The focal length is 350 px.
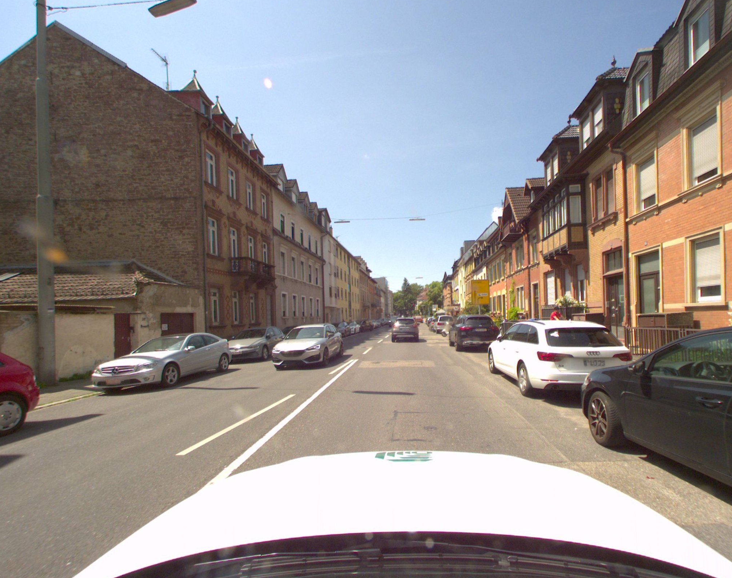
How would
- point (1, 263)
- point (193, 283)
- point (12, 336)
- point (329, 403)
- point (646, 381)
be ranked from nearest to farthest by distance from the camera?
point (646, 381) → point (329, 403) → point (12, 336) → point (193, 283) → point (1, 263)

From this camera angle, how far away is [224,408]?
6.83m

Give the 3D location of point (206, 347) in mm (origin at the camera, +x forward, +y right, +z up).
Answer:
(11854, -5103, -1922)

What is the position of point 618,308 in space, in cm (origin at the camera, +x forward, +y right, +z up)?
(1356, 1045, -76)

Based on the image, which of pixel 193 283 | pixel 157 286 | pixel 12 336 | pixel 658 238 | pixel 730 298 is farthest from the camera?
pixel 193 283

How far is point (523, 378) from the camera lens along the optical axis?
644cm

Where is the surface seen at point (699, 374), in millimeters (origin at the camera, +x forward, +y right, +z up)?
(2762, 2922, -737)

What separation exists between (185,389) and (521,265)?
80.3ft

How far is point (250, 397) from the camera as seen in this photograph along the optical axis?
776 cm

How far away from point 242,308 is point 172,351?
10.6 meters

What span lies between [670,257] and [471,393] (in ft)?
29.2

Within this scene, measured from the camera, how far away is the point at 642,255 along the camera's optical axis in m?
12.0

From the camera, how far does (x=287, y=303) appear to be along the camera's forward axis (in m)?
29.6

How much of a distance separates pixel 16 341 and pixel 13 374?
5478 millimetres

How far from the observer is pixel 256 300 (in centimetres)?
2441

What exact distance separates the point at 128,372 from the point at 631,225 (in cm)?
1663

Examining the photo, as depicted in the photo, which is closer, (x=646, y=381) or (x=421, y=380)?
(x=646, y=381)

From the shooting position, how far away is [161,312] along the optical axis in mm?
15524

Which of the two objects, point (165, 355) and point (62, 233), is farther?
point (62, 233)

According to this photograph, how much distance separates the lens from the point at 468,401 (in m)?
6.18

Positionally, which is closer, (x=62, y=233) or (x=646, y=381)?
(x=646, y=381)

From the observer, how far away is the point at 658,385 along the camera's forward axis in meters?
3.00

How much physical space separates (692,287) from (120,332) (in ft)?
62.6
